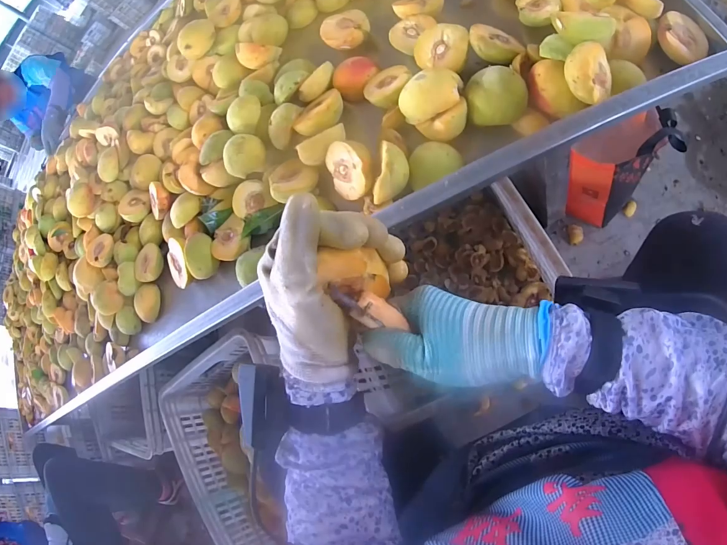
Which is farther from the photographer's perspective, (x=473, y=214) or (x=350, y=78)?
(x=473, y=214)

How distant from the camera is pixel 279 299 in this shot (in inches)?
10.08

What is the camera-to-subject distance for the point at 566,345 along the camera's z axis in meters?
0.207

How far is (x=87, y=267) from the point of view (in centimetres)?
56.8

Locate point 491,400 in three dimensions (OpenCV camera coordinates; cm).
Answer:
(23.9, 24.9, 67.6)

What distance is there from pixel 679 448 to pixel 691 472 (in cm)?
9.6

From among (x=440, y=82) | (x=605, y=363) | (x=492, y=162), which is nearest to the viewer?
(x=605, y=363)

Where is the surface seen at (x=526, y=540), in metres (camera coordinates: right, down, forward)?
(0.097, 0.177, 0.187)

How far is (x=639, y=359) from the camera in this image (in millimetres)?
191

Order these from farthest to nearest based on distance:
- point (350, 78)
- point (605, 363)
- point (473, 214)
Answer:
point (473, 214) → point (350, 78) → point (605, 363)

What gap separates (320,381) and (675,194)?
759 mm

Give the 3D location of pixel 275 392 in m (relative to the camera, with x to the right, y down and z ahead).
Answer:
(-0.073, 0.096, 0.293)

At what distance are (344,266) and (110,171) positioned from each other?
60.1cm

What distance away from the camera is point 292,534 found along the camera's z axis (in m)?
0.276

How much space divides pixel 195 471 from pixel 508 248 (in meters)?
0.806

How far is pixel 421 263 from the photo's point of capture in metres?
0.775

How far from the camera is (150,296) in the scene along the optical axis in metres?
0.557

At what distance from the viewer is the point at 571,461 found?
284mm

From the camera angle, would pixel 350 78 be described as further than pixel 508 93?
Yes

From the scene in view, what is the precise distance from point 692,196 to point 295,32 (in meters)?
0.828

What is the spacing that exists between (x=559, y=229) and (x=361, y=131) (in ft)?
1.475

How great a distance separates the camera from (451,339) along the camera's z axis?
0.240 m
